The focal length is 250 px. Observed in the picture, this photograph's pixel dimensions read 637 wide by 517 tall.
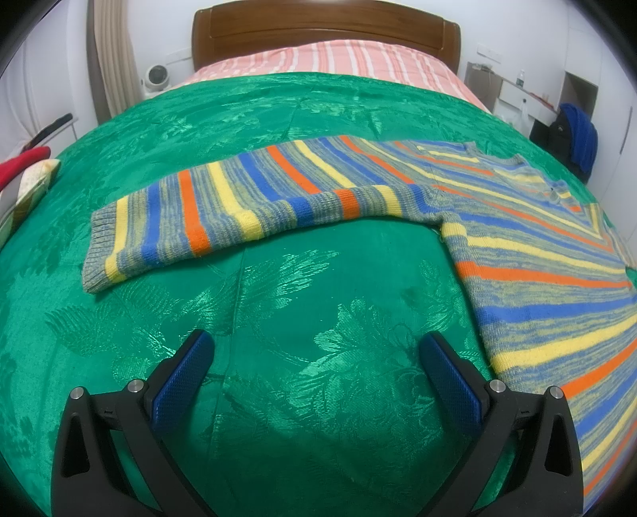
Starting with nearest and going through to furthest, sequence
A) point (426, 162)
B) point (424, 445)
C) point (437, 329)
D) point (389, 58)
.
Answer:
point (424, 445), point (437, 329), point (426, 162), point (389, 58)

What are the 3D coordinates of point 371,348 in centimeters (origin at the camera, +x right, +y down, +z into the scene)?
(2.3, 3.5, 9.6)

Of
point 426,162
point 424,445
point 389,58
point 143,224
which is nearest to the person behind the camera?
point 424,445

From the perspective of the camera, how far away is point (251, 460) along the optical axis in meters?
0.07

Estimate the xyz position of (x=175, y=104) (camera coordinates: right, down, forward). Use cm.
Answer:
(-33.0, -37.5, 42.0)

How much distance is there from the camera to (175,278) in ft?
0.36

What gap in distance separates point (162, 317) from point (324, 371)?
7.7cm

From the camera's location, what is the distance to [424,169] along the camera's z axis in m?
0.20

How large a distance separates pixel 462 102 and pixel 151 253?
40.42 inches

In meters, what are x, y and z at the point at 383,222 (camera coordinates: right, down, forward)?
(0.041, -0.025, 0.146)

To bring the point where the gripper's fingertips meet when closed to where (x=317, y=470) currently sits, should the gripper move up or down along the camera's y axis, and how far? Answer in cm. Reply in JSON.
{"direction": "down", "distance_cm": 4.1}

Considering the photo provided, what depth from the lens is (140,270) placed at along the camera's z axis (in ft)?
0.35

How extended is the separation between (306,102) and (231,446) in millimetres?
432

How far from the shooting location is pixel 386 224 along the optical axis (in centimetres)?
14.5

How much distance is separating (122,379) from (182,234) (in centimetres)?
8.1

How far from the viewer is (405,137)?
0.28m

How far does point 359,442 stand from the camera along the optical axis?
7.3cm

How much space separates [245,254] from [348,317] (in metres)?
0.06

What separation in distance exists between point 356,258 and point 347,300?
0.03 metres

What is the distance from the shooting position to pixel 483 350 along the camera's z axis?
0.312ft

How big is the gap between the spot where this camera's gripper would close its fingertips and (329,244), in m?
0.05

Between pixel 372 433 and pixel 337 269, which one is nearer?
pixel 372 433

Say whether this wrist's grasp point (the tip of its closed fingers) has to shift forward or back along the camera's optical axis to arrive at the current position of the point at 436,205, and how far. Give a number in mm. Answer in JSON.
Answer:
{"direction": "forward", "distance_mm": 22}

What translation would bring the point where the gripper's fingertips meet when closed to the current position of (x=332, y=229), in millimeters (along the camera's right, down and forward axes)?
(10, -54, 9)

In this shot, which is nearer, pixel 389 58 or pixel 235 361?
pixel 235 361

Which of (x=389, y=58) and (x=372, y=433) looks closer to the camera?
(x=372, y=433)

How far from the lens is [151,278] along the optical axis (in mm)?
109
